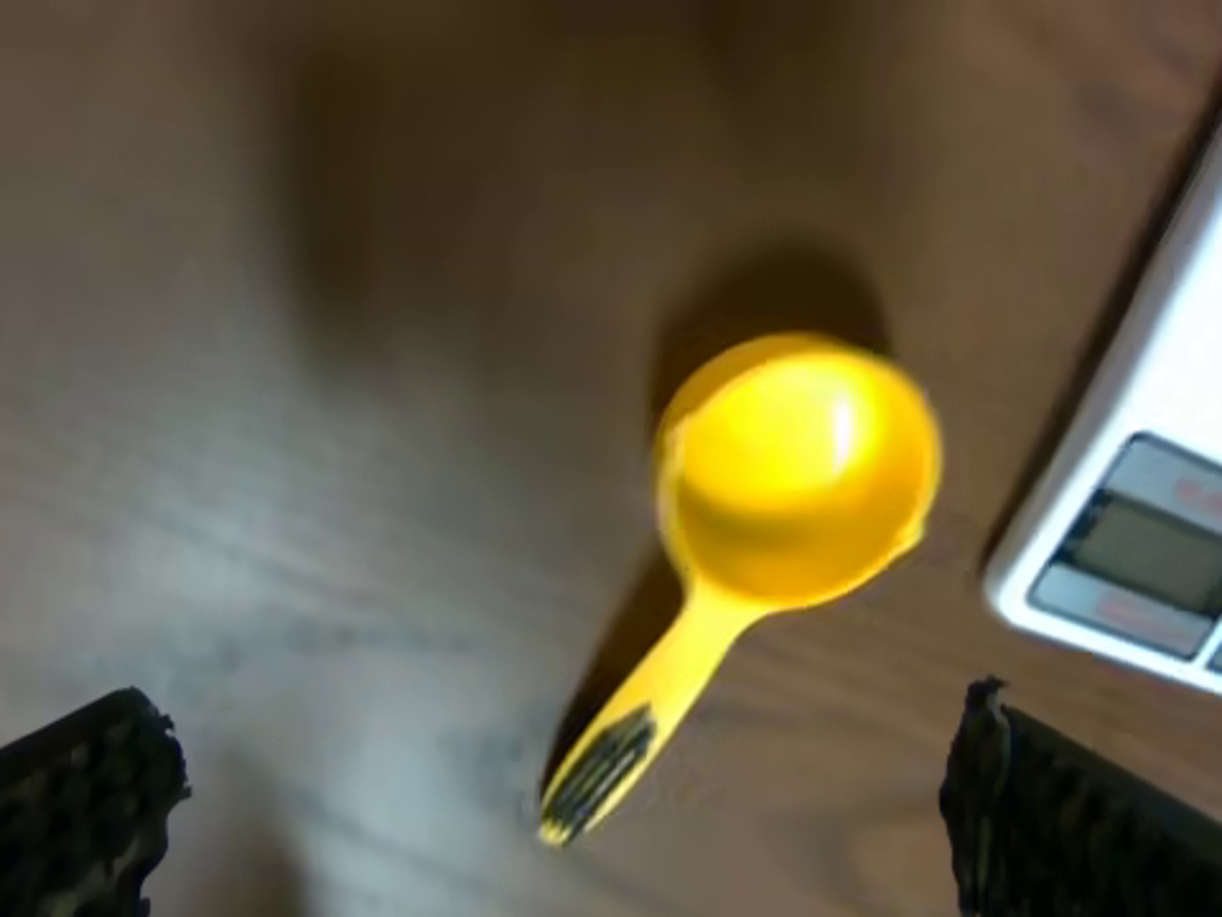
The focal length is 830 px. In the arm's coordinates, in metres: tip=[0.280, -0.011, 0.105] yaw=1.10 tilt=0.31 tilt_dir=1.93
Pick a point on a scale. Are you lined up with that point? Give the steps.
Scale: pixel (1187, 551)
Where the gripper would land: (467, 491)
Gap right in the picture ≈ 0.200 m
Gap up in the picture ≈ -0.020 m
Picture right, in the arm's axes = (cos(yaw), sin(yaw)) = (cos(1.10), sin(1.10)) = (0.454, 0.891)
Picture up, in the arm's axes = (-sin(yaw), cos(yaw)) = (-0.891, 0.454)
Move = gap right · picture right + gap up · picture up = 0.200 · (0.454, 0.891) + (-0.020) · (-0.891, 0.454) = (0.109, 0.169) m
Goal = tip + move = (0.280, -0.011) + (0.109, 0.169) = (0.389, 0.158) m
Length of the move = √(0.109² + 0.169²) = 0.201 m
Lined up (within 0.02 m)? 0.201 ≥ 0.02, so no
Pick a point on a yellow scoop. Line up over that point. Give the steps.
Yellow scoop: pixel (798, 447)
Where the gripper would land: (467, 491)
Gap right in the picture ≈ 0.081 m
Gap up in the picture ≈ 0.012 m
Picture right, in the arm's axes = (cos(yaw), sin(yaw)) = (cos(1.10), sin(1.10)) = (0.454, 0.891)
Picture up, in the arm's axes = (-sin(yaw), cos(yaw)) = (-0.891, 0.454)
Move = gap right · picture right + gap up · picture up = 0.081 · (0.454, 0.891) + 0.012 · (-0.891, 0.454) = (0.026, 0.078) m
Goal = tip + move = (0.280, -0.011) + (0.026, 0.078) = (0.306, 0.067) m
Length of the move = √(0.026² + 0.078²) = 0.082 m
Already lined up (within 0.02 m)? 0.082 ≥ 0.02, so no
